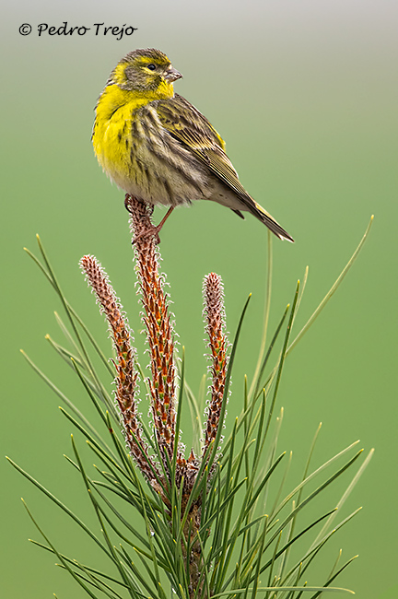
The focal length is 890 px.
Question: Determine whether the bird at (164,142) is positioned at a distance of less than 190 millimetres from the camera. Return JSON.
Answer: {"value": false}

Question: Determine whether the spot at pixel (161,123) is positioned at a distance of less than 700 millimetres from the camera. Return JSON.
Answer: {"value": true}

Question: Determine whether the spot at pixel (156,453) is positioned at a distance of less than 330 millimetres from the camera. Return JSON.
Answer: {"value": true}

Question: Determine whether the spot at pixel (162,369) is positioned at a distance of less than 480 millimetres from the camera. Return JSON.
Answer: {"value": true}

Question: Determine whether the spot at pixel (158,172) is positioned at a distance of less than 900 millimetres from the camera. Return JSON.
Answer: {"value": true}

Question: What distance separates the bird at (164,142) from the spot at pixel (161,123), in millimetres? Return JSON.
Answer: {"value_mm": 11}

